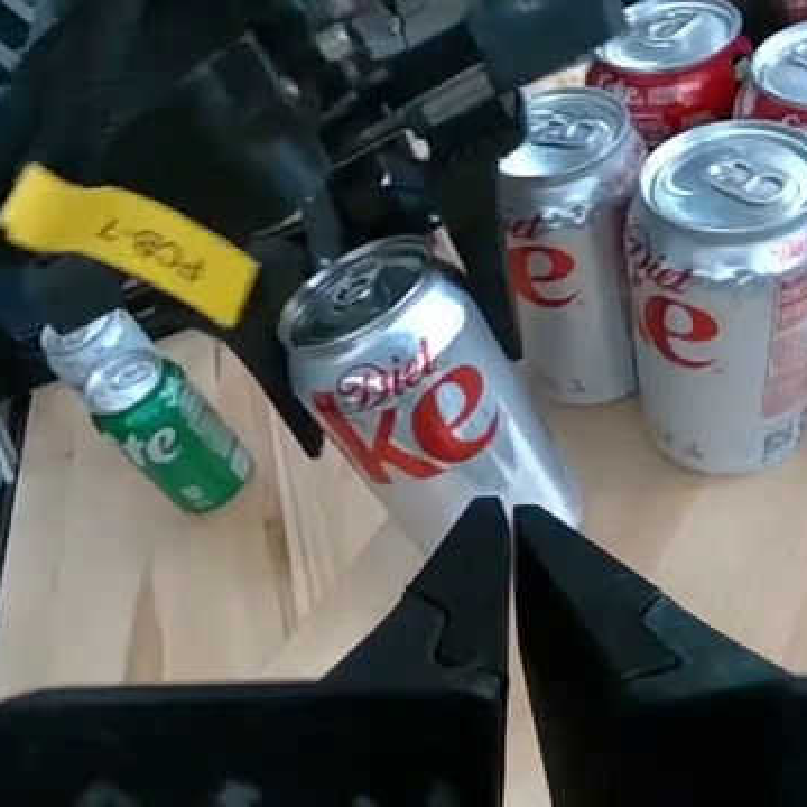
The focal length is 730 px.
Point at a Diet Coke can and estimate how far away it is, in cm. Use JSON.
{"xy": [568, 175], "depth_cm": 23.9}
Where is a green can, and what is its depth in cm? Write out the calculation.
Position in the image: (155, 415)
Edge pixels: (103, 363), (234, 494)
Size in pixels = sqrt((234 - 103)^2 + (494 - 363)^2) = 185 px
Physical size: about 12.6 cm
Distance from the camera = focal length * physical size / size in pixels = 730 * 12.6 / 185 = 49.7 cm
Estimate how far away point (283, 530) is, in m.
0.511
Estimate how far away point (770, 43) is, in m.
0.252
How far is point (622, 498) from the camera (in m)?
0.297
